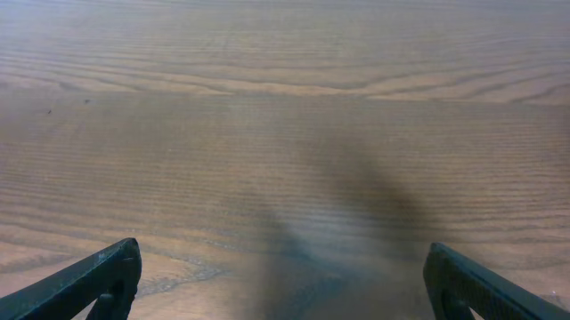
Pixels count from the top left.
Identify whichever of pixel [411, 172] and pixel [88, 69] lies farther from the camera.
pixel [88, 69]

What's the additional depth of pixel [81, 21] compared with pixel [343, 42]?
approximately 5.5 cm

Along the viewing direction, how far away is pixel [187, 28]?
approximately 39.4 cm

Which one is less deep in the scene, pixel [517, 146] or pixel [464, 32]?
pixel [517, 146]

